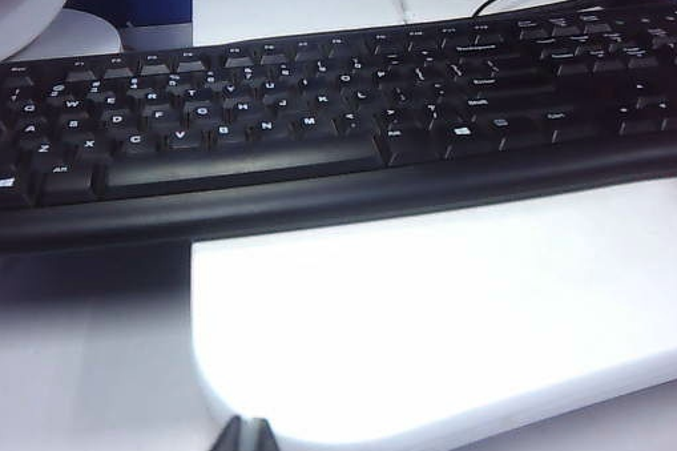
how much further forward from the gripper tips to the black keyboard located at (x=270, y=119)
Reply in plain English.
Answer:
The black keyboard located at (x=270, y=119) lies ahead of the gripper tips, along the gripper axis, by 7.3 in.
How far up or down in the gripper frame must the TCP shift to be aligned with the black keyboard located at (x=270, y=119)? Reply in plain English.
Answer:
The up/down offset of the black keyboard located at (x=270, y=119) from the tool axis, in the tool frame, is 1.0 in down.
